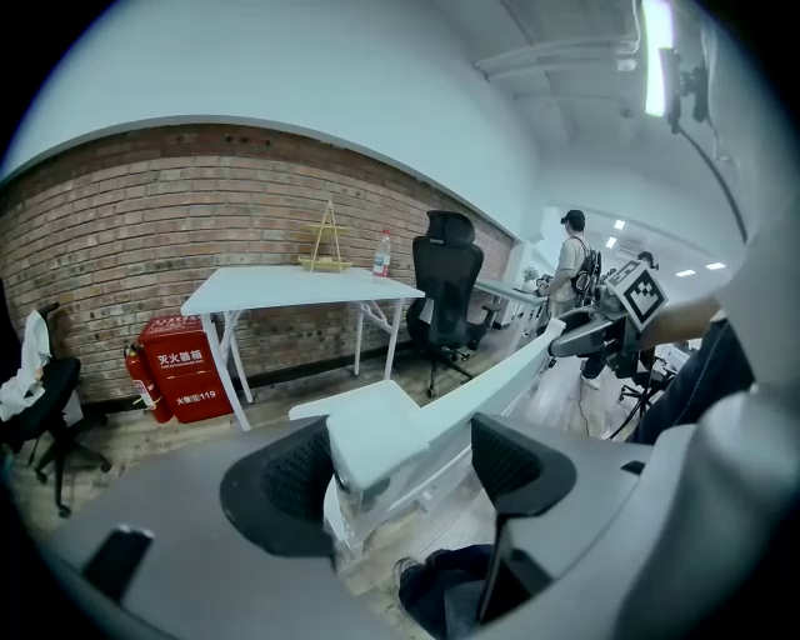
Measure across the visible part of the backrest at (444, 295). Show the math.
True size ≈ 77.7 cm
Opposite edges: (440, 344), (451, 212)
Size in pixels = sqrt((451 - 440)^2 + (344 - 212)^2) = 132 px
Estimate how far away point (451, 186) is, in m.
1.22
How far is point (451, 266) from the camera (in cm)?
100.8
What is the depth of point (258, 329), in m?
0.91
